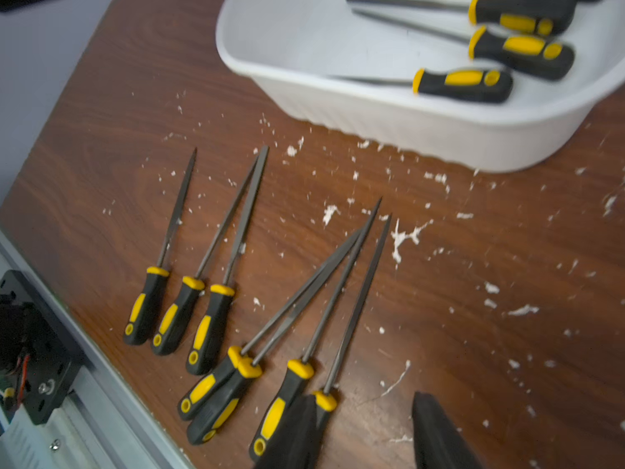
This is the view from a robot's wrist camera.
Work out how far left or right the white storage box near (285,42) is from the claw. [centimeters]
5.9 centimeters to the left
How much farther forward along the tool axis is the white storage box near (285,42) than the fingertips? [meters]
Around 0.232 meters
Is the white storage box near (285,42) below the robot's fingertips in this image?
No
